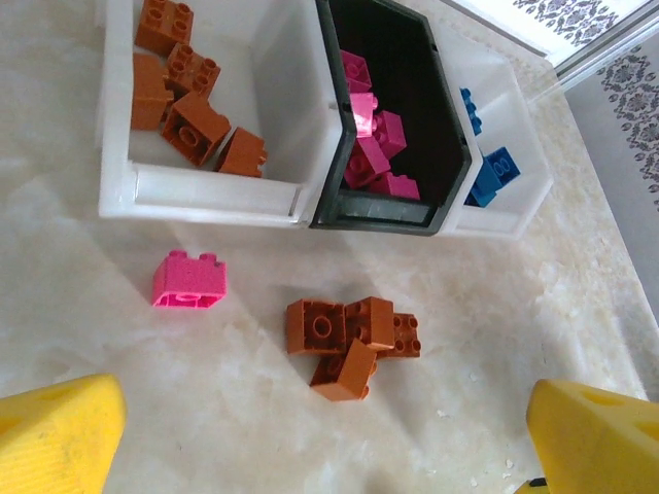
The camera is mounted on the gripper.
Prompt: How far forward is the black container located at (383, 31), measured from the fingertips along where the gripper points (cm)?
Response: 31.3 cm

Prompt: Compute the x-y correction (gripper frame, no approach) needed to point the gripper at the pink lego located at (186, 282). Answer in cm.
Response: left by 7.0 cm, down by 3.2 cm

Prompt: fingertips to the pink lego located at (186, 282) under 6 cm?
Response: no

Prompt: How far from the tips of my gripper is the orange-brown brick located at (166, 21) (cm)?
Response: 27.1 cm

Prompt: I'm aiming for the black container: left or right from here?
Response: right

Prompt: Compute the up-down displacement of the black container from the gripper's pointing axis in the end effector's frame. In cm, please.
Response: up by 8.9 cm

